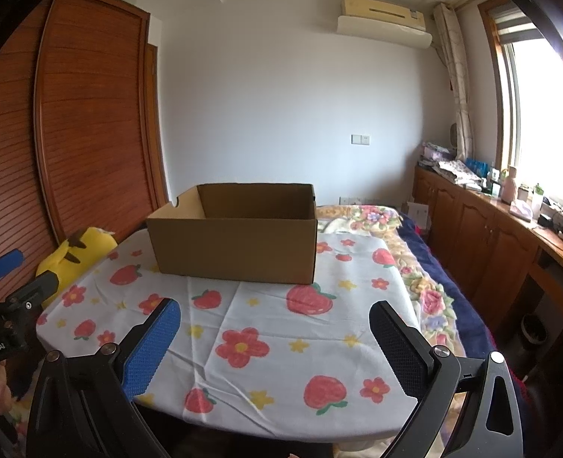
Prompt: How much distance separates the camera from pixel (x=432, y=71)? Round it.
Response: around 5 feet

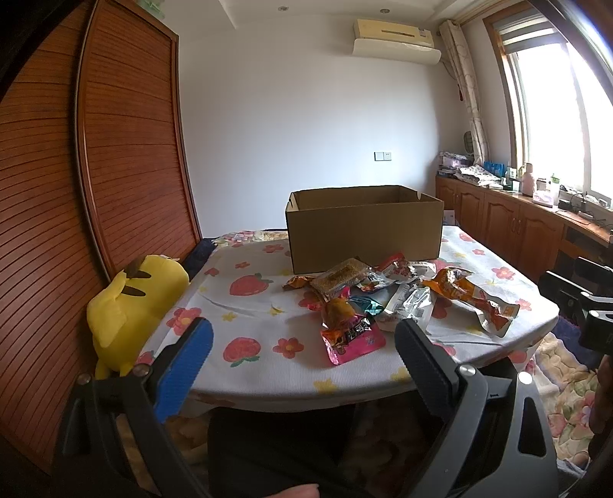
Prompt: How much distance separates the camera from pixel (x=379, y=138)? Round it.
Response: around 6 feet

